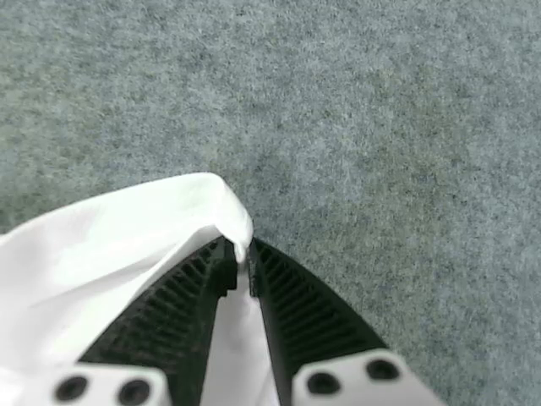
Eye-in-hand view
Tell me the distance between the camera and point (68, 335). The distance between the camera and point (68, 335) comes out to 0.133 metres.
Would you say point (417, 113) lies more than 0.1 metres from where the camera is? yep
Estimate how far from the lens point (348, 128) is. The camera depth at point (348, 128) is 0.177 metres.
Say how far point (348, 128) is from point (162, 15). From point (348, 128) to point (162, 15) it is 0.095 metres.
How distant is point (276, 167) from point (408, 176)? Taking depth into account, point (408, 176) and point (276, 167) are 0.064 metres apart.
